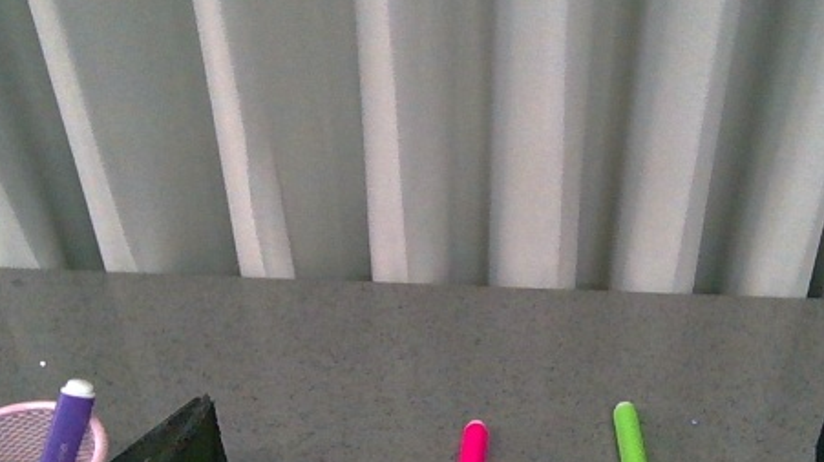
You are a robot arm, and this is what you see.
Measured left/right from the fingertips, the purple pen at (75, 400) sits 15.7 cm left.
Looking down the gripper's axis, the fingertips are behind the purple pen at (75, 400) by 14.5 cm.
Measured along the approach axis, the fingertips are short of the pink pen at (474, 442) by 26.2 cm.
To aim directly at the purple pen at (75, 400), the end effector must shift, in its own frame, down.
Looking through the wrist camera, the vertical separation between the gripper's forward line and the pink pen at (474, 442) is 25.9 cm down.
